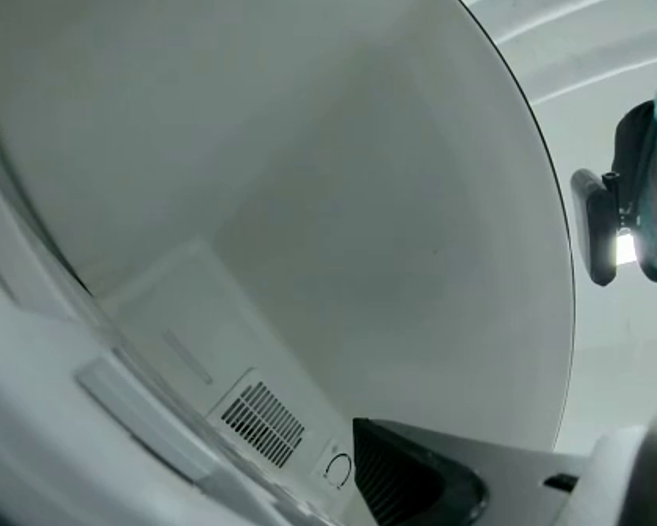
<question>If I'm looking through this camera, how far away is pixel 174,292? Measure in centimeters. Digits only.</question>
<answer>16</answer>
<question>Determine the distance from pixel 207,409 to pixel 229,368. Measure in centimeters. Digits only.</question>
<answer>4</answer>
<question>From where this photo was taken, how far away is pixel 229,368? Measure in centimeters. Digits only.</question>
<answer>18</answer>
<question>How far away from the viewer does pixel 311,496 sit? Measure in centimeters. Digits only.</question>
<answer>20</answer>
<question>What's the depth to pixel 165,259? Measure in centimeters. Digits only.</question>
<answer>16</answer>
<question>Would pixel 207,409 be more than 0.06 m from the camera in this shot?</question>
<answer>Yes.</answer>
